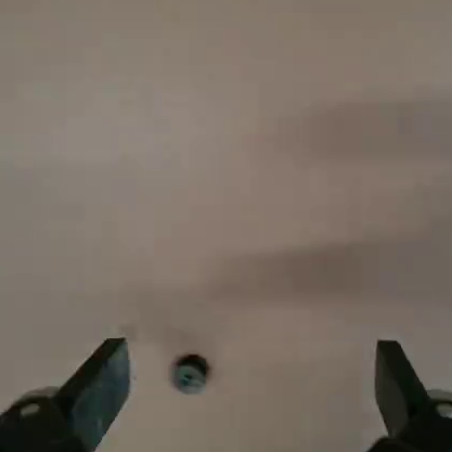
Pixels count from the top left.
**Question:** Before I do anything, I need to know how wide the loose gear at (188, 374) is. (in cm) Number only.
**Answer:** 2.2

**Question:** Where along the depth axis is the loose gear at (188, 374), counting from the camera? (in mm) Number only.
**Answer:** 257

